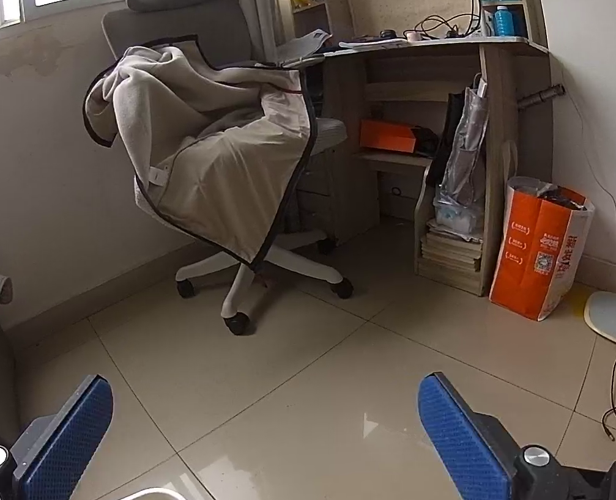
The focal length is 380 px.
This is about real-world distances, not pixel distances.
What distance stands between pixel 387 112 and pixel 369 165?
22.5cm

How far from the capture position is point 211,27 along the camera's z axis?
3.570ft

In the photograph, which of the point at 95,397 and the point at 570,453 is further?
the point at 570,453

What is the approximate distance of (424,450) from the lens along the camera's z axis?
0.608 m

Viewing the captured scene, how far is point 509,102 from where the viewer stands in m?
0.876

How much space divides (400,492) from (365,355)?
0.369 m

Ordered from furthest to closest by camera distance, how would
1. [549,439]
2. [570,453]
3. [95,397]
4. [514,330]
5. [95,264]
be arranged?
[95,264]
[514,330]
[549,439]
[570,453]
[95,397]

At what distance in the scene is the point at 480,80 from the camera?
2.486 ft

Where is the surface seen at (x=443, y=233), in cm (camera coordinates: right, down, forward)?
(40.0, -5.1, 106.4)

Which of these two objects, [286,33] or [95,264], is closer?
[95,264]

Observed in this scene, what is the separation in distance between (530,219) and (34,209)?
55.72 inches

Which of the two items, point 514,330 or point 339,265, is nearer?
point 514,330

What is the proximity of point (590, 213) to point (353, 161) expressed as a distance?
0.869 m

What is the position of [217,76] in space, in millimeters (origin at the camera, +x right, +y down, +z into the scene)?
(-224, -456, 889)

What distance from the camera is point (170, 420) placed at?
0.723m

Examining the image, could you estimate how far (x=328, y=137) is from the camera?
92.9cm

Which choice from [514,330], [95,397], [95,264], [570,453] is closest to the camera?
[95,397]

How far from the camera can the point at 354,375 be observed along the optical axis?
2.677ft

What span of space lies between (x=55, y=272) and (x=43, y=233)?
142 mm

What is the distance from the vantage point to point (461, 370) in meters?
0.775

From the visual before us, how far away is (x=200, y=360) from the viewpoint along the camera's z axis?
902mm

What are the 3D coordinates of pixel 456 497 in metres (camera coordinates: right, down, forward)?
(0.266, 0.410, 0.505)

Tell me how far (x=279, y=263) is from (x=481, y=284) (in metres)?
0.601
